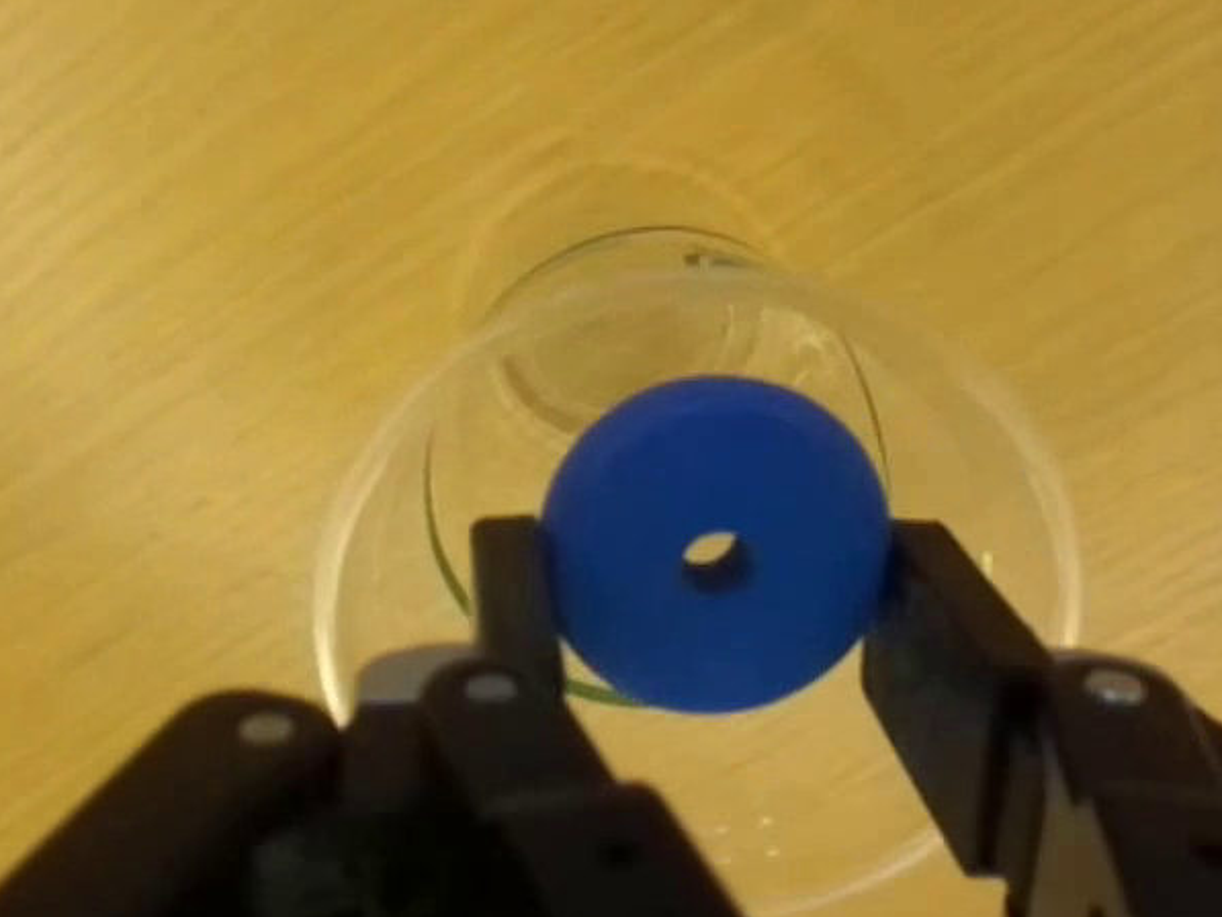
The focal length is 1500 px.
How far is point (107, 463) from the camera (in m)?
0.30
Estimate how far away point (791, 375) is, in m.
0.28
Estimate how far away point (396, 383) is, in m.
0.29
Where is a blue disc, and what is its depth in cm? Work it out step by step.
Pixel: (713, 498)
Endpoints: (716, 377), (716, 711)
Apparent size = 711 - 377 = 334 px
Actual size: about 3.7 cm
Depth = focal length * actual size / apparent size = 1500 * 3.7 / 334 = 16.6 cm
